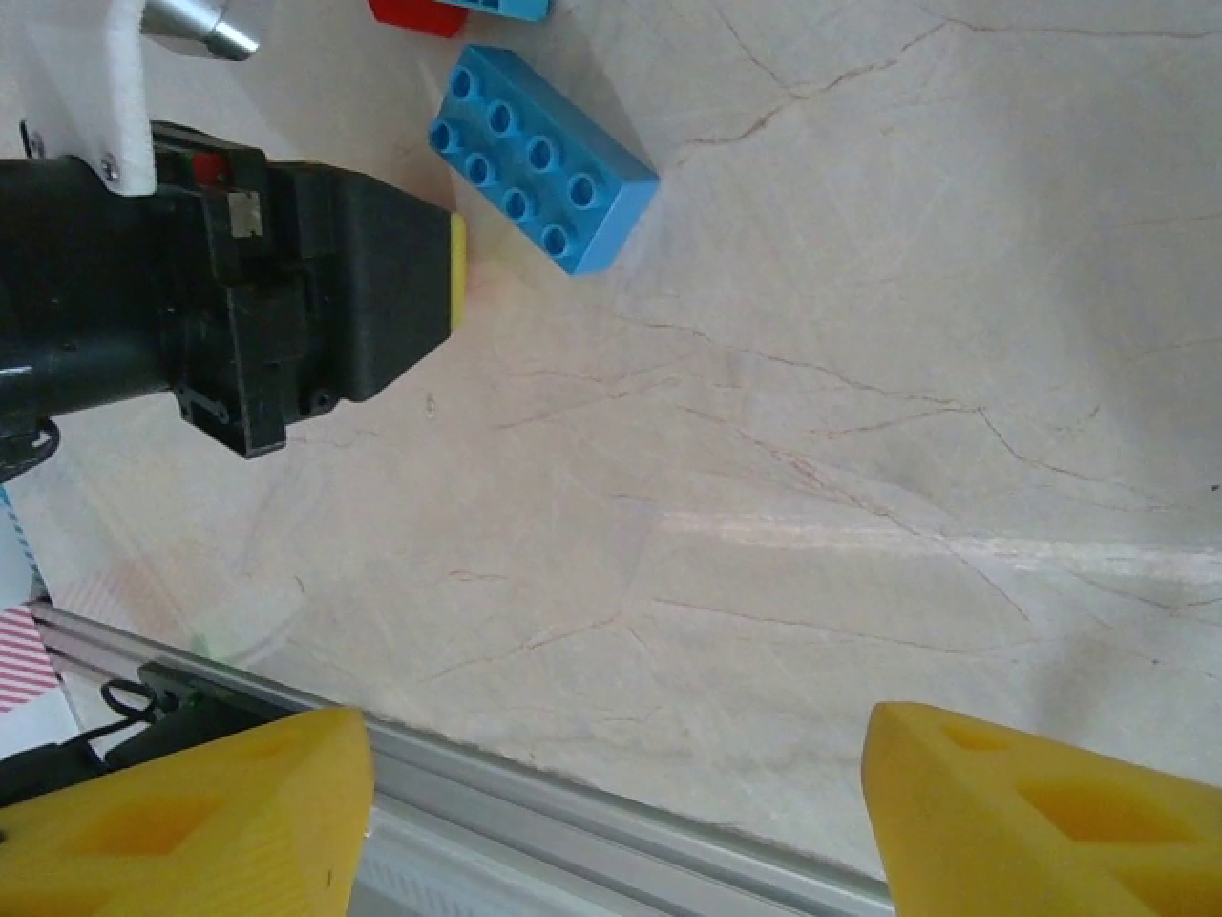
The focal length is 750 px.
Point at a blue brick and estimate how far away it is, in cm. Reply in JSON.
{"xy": [516, 138], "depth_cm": 20.5}
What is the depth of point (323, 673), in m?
0.407
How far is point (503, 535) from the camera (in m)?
0.291
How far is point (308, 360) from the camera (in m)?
0.197
